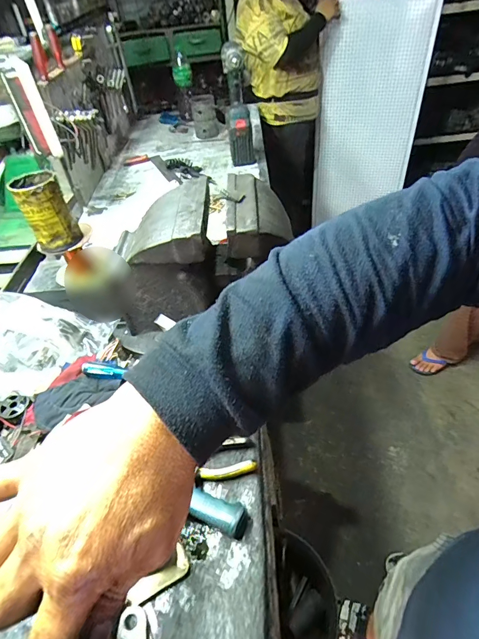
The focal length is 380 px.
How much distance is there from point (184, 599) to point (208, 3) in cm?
250.0

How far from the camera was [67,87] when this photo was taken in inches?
43.14

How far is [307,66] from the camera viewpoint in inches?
66.30

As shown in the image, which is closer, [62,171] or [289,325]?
[289,325]

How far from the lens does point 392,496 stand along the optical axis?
1312mm

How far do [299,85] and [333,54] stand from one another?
0.631 ft

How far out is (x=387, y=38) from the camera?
1.606 metres

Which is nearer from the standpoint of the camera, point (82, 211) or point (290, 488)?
point (82, 211)

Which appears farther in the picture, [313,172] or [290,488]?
[313,172]

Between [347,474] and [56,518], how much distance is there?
136.1cm

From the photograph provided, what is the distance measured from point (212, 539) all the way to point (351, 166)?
6.765 ft

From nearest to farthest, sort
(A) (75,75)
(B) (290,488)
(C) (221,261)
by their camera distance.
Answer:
(C) (221,261) < (A) (75,75) < (B) (290,488)

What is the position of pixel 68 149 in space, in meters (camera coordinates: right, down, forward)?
(-0.476, -0.474, 1.056)

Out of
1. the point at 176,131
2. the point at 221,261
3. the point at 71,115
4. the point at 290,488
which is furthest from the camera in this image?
the point at 176,131

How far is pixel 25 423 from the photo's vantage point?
2.090 feet

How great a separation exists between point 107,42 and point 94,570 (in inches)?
69.82

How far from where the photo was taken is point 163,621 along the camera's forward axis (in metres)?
0.466

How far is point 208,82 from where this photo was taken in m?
2.236

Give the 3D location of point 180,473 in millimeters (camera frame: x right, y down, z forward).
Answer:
(-33, 84, 207)

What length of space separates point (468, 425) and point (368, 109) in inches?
59.14

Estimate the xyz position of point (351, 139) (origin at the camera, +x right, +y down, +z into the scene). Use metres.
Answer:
(0.583, -0.938, 1.977)

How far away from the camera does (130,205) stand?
119.5 cm

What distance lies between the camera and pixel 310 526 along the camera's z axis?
49.59 inches
